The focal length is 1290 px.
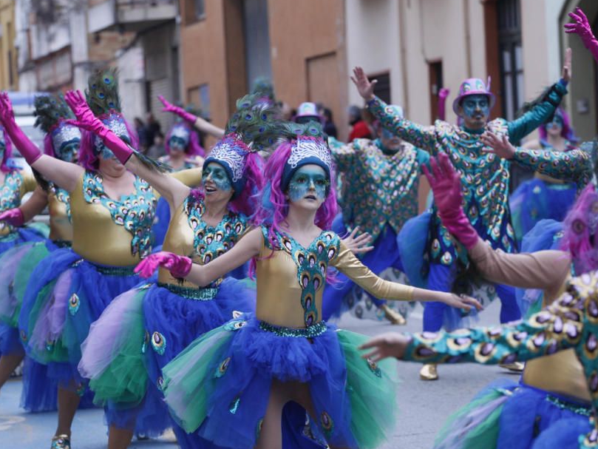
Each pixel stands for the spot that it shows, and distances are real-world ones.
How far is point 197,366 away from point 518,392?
1719 mm

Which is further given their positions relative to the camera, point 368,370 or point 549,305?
point 368,370

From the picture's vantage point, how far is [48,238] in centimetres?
960

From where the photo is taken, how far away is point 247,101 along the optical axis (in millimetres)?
6659

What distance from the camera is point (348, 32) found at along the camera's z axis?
2496cm

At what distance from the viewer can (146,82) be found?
36552mm

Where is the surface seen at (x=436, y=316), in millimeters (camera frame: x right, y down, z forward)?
(1017, 678, 9550)

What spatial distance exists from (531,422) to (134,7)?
3184cm

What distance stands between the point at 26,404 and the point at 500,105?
12.8 metres

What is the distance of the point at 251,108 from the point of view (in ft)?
21.5

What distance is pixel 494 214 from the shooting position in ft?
30.8

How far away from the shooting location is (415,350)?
391cm

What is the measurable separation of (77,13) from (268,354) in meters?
37.0

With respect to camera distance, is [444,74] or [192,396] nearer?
[192,396]

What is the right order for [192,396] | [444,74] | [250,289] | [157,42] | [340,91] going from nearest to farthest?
1. [192,396]
2. [250,289]
3. [444,74]
4. [340,91]
5. [157,42]

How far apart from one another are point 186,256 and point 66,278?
4.79 ft

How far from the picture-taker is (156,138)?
25.0m

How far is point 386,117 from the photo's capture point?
9.25 meters

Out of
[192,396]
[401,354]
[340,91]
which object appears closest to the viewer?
[401,354]

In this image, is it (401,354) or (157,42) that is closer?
(401,354)

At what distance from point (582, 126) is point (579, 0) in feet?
6.03

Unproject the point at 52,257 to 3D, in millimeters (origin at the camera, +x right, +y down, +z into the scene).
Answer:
(-1530, 206, 7996)

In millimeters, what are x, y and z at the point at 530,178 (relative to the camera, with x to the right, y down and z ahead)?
(3406, -675, 19009)
